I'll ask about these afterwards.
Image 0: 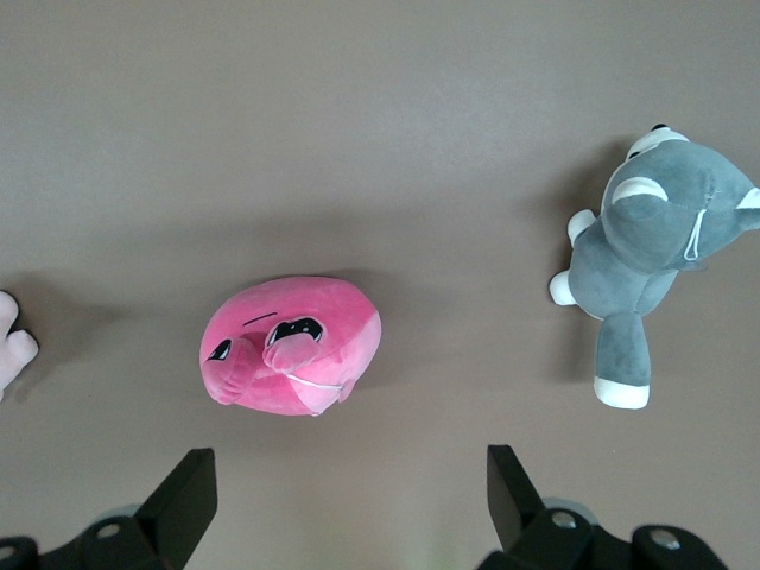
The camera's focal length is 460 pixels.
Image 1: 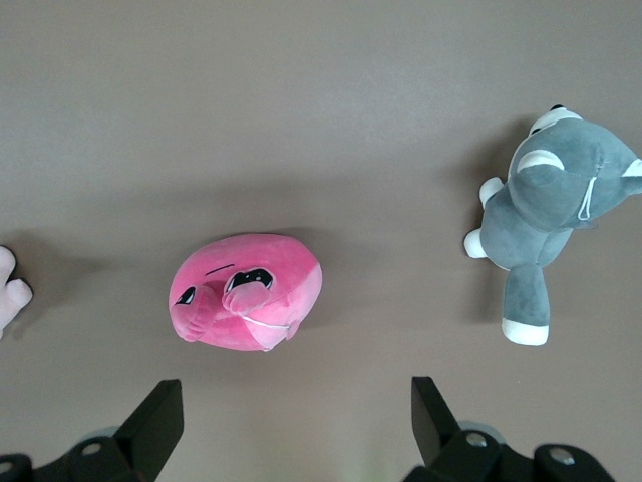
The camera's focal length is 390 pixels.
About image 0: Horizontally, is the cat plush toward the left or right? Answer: right
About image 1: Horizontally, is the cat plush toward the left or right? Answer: right
